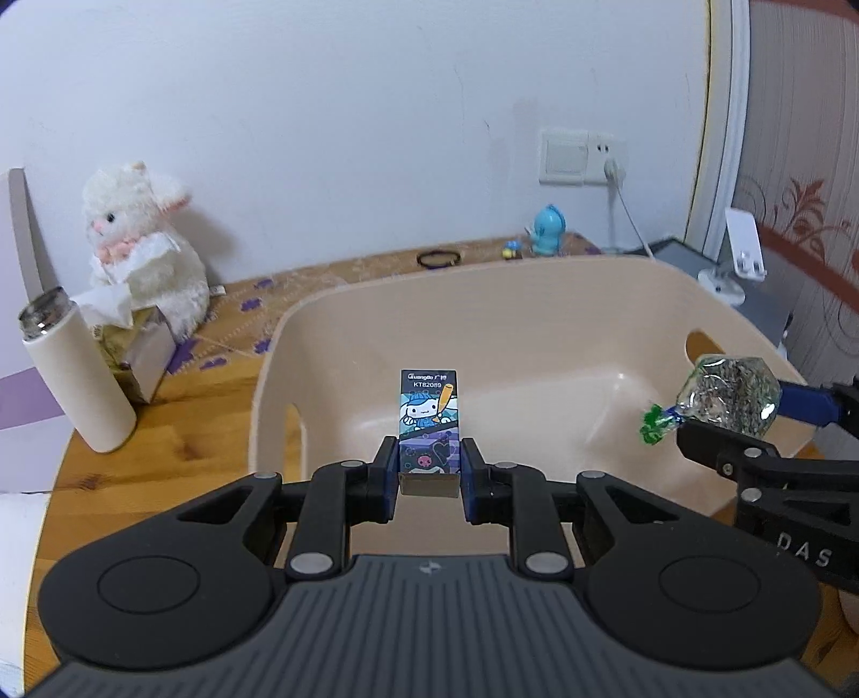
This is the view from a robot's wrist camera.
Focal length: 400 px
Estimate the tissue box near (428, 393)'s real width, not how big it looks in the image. 2 cm, roughly.
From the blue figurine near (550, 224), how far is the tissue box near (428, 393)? It comes to 45 cm.
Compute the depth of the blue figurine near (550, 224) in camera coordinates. Maybe 53 cm.
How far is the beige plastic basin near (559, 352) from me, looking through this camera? Estimated at 32 cm.
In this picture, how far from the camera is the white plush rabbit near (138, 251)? 35 cm or so.
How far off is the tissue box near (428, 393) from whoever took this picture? The depth is 16 cm.
